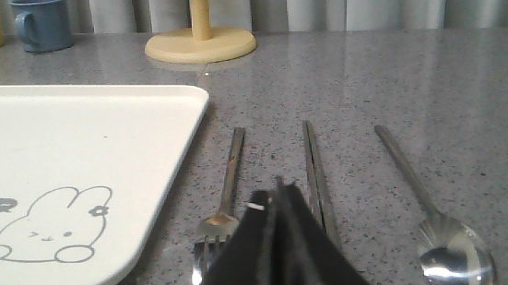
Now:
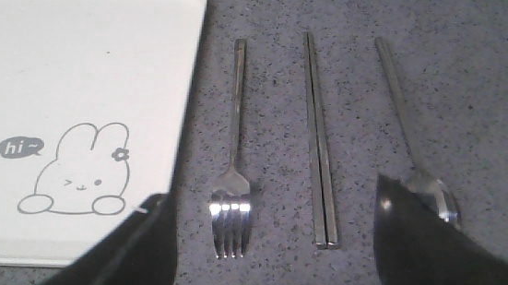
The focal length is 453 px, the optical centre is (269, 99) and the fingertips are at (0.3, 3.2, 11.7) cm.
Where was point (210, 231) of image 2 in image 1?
[190, 280]
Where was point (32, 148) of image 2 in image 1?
[3, 207]
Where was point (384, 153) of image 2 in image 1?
[395, 210]
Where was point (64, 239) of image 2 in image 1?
[12, 284]
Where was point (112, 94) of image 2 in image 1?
[101, 165]
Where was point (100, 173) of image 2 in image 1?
[72, 226]
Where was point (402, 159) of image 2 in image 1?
[416, 215]
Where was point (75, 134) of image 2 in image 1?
[53, 195]
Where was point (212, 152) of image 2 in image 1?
[201, 210]
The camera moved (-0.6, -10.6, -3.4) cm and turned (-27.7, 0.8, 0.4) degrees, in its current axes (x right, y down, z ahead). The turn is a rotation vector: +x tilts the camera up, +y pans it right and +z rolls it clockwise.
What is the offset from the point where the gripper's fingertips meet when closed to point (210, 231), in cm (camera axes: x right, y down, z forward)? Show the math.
Match in image 1: (190, 280)
Lens distortion: small
Corrected for the turn = (190, 280) rotated by (27.7, -0.8, -0.4) degrees = (189, 53)
Parallax in y = 53 - 231 = -178 px
Pixels from centre = 53 - 99 = -46 px
Depth = (focal length * move down - pixels from centre * move ahead) / parallax = (453 * (-10.6) - (-46) * (-3.4)) / (-178) = (-4801.8 - 156.4) / (-178) = -4958.2 / (-178) = 27.9 cm
Right of the camera = (x - centre x) * depth / focal length = (210 - 269) * 27.9 / 453 = -3.6 cm
Down from the camera = (y - centre y) * depth / focal length = (231 - 99) * 27.9 / 453 = 8.1 cm
Offset = (right, down, depth) - fingertips = (-3.6, 8.1, 27.9) - (0.3, 3.2, 11.7) = (-3.9, 4.9, 16.2) cm
Is that point where the fingertips would close? no
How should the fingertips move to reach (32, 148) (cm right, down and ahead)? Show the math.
Match in image 1: (3, 207)
Lens distortion: small
Corrected for the turn = (3, 207) rotated by (27.7, -0.8, -0.4) degrees = (-6, -14)
Parallax in y = -14 - 148 = -162 px
Pixels from centre = -14 - 99 = -113 px
Depth = (focal length * move down - pixels from centre * move ahead) / parallax = (453 * (-10.6) - (-113) * (-3.4)) / (-162) = (-4801.8 - 384.2) / (-162) = -5186 / (-162) = 32.0 cm
Right of the camera: about -16.5 cm
Down from the camera: about 3.5 cm
Offset = (right, down, depth) - fingertips = (-16.5, 3.5, 32.0) - (0.3, 3.2, 11.7) = (-16.8, 0.3, 20.3) cm
Is that point where the fingertips would close? no
